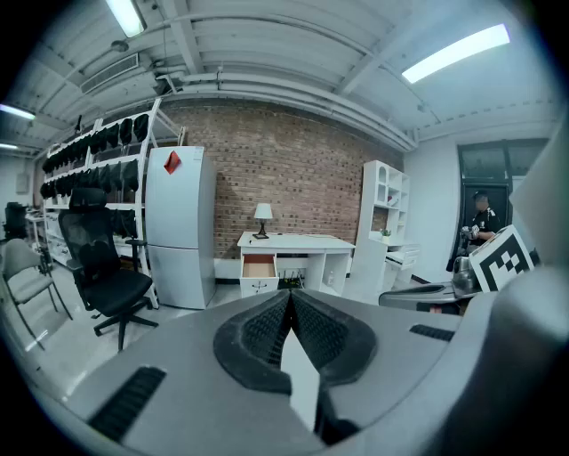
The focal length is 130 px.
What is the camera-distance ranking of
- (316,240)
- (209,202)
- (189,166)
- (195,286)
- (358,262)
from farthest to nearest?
1. (358,262)
2. (316,240)
3. (209,202)
4. (195,286)
5. (189,166)

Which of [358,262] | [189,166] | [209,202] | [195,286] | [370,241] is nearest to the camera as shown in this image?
[189,166]

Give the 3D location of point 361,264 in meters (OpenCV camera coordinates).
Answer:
(1.150, 0.603, 1.887)

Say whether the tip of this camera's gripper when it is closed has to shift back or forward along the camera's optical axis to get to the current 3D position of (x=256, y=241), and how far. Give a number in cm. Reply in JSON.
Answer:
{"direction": "forward", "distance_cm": 101.1}

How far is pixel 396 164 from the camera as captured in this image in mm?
2223

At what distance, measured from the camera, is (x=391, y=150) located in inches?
84.25

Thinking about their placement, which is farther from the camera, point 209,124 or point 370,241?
point 370,241

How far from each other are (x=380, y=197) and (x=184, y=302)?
2804 millimetres

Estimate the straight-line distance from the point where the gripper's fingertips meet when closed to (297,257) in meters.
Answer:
1.72

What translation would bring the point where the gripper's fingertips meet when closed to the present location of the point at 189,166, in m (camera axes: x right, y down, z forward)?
(-0.781, -0.523, 0.775)

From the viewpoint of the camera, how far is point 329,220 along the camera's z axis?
195.3 centimetres

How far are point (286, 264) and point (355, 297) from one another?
41.94 inches

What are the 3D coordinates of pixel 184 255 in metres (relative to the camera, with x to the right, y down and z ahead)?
(-0.877, 0.249, 0.976)

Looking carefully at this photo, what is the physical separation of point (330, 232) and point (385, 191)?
1096mm

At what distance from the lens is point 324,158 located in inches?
70.72

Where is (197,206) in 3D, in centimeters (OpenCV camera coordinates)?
(-71.1, -15.9, 95.4)

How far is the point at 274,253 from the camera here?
123.4 cm

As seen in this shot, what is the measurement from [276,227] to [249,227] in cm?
34.6

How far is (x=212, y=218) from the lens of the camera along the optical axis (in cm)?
145.4

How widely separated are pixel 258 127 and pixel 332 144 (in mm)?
1108

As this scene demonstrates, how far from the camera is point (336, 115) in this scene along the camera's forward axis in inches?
63.14

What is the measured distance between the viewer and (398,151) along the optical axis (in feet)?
7.23

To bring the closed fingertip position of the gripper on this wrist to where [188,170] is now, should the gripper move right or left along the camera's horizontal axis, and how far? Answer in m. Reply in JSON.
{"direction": "left", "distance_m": 0.788}

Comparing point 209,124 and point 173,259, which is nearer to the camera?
point 173,259

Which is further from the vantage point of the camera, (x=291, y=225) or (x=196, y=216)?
(x=291, y=225)

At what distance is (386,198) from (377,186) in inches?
10.89

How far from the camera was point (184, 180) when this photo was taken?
89.0cm
